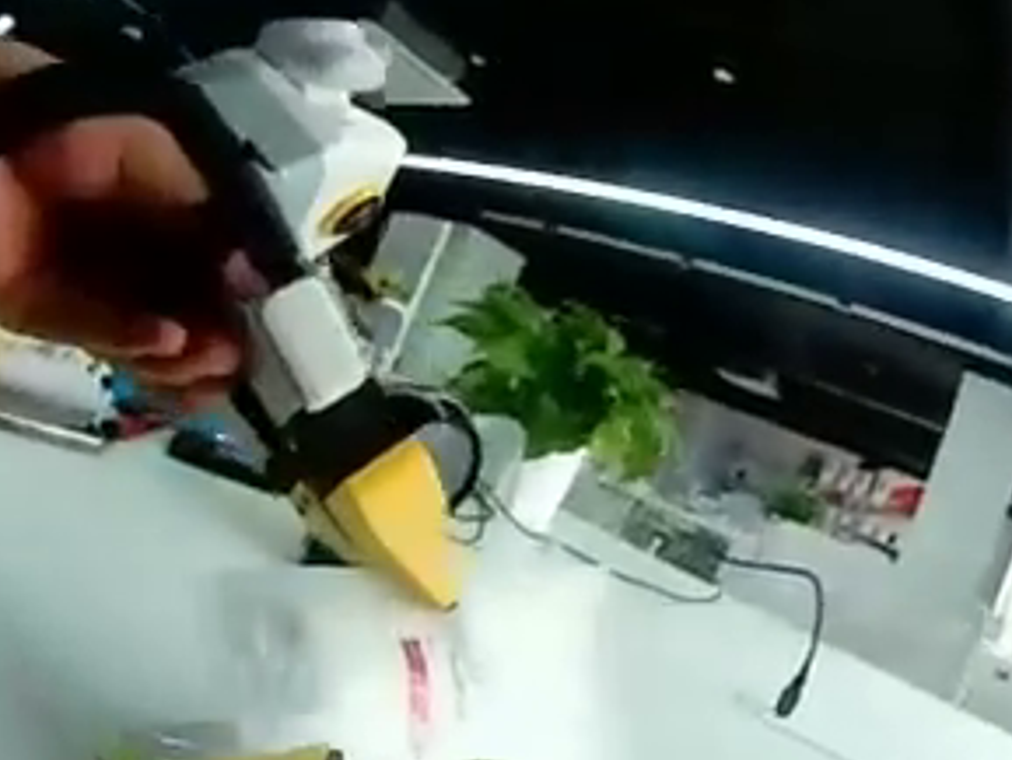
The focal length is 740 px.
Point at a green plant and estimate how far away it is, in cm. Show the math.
Location: (551, 369)
Edge pixels: (463, 307), (662, 456)
Apparent size = √((662 − 463)² + (456 − 307)²) = 249 px
Real size ≈ 34.9 cm
Depth = focal length × real size / apparent size = 740 × 34.9 / 249 = 103.7 cm
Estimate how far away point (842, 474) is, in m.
4.461
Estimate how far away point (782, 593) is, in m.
1.142
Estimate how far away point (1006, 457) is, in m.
3.932
